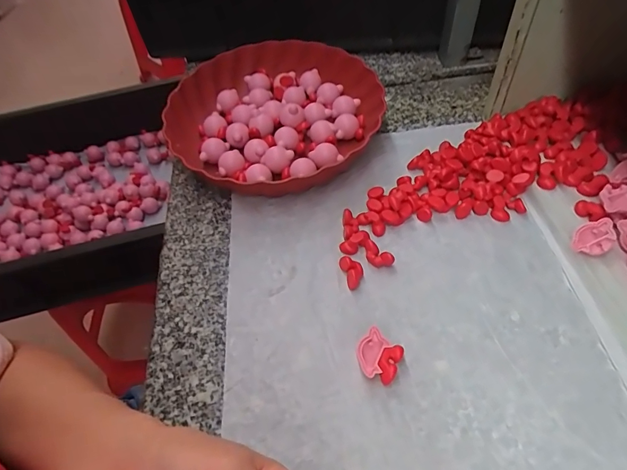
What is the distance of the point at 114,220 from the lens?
0.72m

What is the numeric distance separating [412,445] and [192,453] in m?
0.16

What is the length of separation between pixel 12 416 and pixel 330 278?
9.81 inches

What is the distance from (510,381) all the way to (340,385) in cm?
12.8

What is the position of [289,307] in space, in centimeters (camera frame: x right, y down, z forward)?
(-2.1, 6.4, 34.9)

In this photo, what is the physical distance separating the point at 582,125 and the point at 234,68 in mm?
397

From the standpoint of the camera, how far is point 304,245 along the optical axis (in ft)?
1.27

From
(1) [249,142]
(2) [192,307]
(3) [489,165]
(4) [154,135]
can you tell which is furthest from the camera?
(4) [154,135]

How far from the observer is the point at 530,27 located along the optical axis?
0.38 m

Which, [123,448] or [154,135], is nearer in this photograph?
[123,448]

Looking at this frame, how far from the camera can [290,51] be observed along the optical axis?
51.4cm

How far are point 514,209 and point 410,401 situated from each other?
21.9cm

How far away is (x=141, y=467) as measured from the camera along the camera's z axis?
0.19 meters

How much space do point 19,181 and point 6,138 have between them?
0.10 metres

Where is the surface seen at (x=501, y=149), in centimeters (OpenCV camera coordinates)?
(19.6, -8.9, 41.7)

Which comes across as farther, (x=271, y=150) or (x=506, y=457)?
(x=271, y=150)

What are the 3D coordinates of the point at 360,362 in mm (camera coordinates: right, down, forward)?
(36, 96, 303)

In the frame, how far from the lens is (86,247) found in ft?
1.85

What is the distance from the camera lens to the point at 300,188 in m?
0.41

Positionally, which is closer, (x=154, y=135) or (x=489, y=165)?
(x=489, y=165)

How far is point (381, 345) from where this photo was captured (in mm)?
311

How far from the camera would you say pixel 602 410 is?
28.5 cm

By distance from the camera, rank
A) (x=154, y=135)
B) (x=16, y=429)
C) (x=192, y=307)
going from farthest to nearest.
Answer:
(x=154, y=135), (x=192, y=307), (x=16, y=429)
